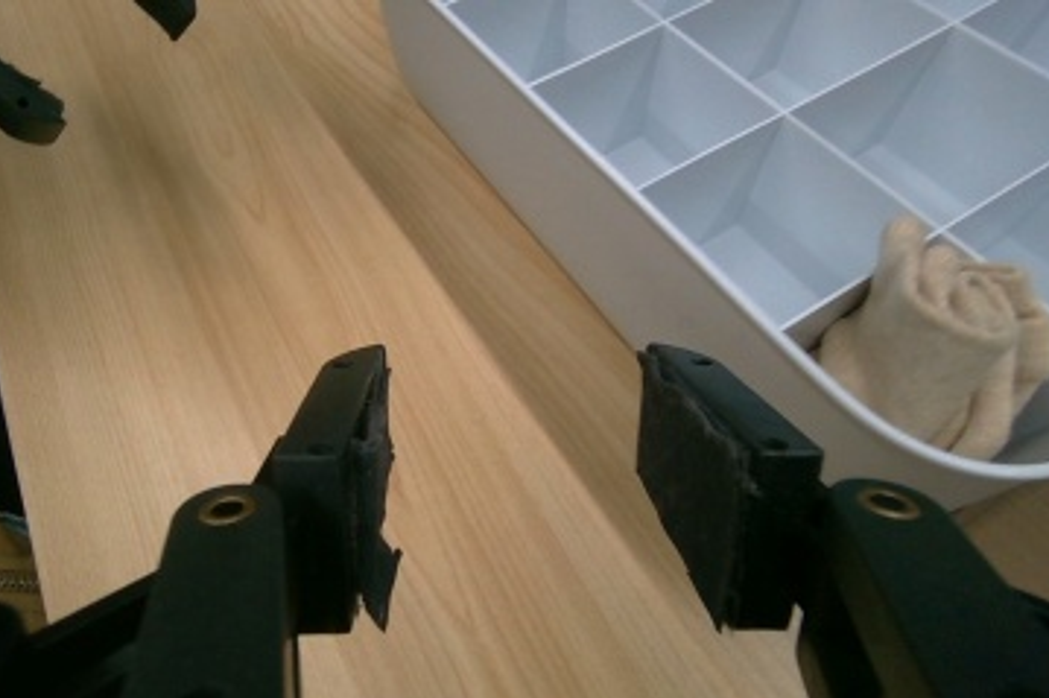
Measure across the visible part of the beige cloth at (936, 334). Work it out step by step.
True size ≈ 4.9 cm
Endpoints: (868, 295), (1032, 391)
Apparent size = √((1032 − 868)² + (391 − 295)²) = 190 px
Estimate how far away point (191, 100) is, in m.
0.334
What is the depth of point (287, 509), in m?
0.072
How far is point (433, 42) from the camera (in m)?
0.242
